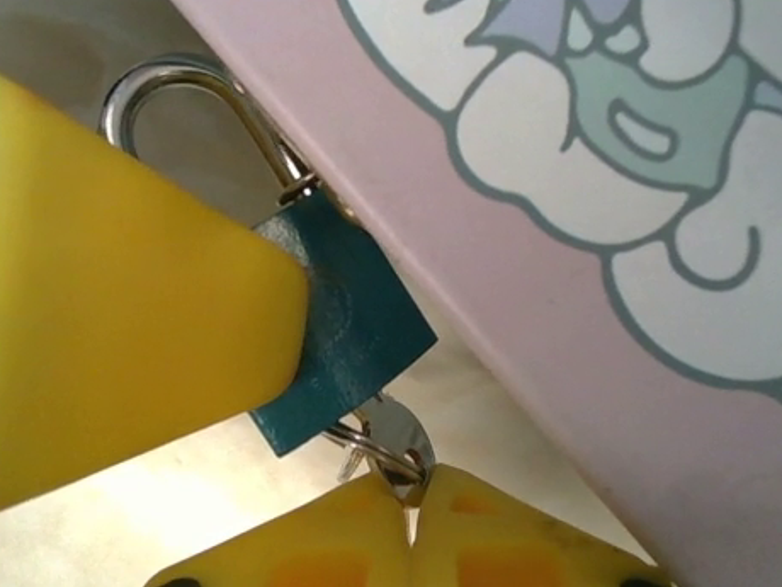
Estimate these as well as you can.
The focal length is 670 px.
To grasp the pale cartoon tin at x=631, y=179, the jaws have to slide right.
For the TCP to aim directly at the small teal padlock at x=351, y=332, the required in-plane correction is 0.008 m left and 0.030 m up.
From where the picture was taken, the small teal padlock at x=351, y=332 is about 0.079 m away.
The up/down offset of the pale cartoon tin at x=631, y=179 from the tool axis, in the gripper's frame, is 0.056 m up.
